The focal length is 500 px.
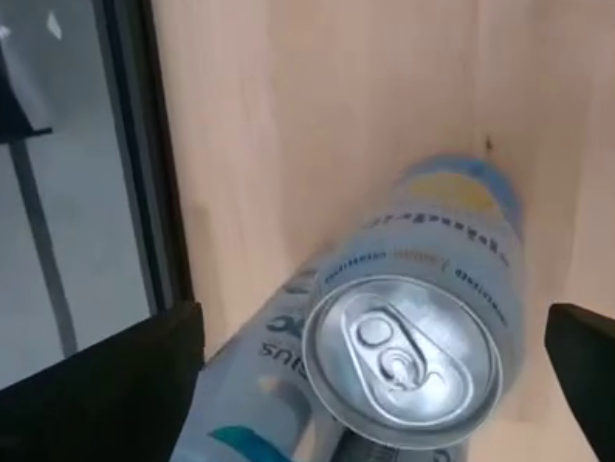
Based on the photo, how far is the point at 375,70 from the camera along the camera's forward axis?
8.89 inches

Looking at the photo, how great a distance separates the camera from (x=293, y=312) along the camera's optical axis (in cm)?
19.7

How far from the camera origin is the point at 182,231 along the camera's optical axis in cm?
29.8

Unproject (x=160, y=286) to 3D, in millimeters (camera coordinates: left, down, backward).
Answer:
(85, 32, -297)

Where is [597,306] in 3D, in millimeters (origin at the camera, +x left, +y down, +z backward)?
(-135, 35, -224)

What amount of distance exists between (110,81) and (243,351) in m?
0.16

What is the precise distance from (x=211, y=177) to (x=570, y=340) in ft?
0.70

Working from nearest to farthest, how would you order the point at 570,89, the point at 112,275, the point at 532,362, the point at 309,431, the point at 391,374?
the point at 391,374 < the point at 309,431 < the point at 570,89 < the point at 532,362 < the point at 112,275

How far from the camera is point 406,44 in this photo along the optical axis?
0.22 m

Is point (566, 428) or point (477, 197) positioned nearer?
point (477, 197)

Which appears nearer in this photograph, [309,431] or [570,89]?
[309,431]

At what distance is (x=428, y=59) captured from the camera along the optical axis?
21.6cm

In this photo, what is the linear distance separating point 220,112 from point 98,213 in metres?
0.11

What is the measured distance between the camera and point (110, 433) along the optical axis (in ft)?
0.24

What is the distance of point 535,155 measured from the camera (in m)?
0.21

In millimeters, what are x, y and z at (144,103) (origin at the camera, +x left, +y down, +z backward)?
(82, -65, -260)

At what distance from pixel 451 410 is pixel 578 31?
15.6 centimetres

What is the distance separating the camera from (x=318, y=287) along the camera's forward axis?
0.468 ft

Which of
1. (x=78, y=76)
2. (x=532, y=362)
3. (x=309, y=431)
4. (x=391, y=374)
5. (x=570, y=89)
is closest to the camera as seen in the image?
(x=391, y=374)

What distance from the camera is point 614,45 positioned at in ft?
0.62

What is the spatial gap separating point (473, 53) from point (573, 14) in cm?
4.0

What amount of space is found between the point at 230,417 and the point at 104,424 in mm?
77

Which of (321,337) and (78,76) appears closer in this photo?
(321,337)
